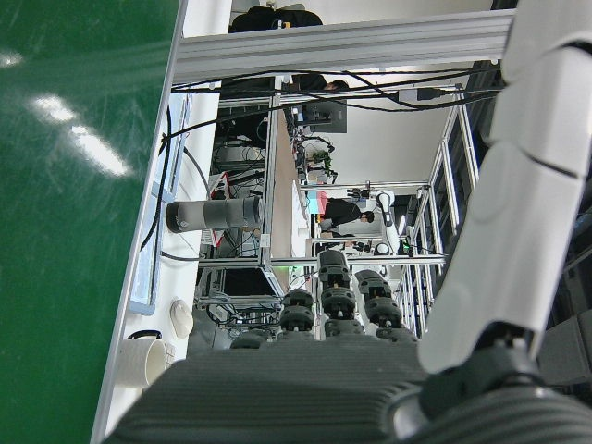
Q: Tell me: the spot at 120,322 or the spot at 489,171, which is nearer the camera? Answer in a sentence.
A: In this photo, of the spot at 120,322 and the spot at 489,171, the one closer to the camera is the spot at 489,171.
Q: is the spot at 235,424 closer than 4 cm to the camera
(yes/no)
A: no
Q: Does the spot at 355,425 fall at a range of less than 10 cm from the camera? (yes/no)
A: yes
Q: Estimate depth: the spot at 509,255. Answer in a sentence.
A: Along the camera's viewing axis, the spot at 509,255 is 7.4 cm out.
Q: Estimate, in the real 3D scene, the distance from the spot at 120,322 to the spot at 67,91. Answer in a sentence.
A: The spot at 67,91 lies at a distance from the spot at 120,322 of about 16.0 cm.
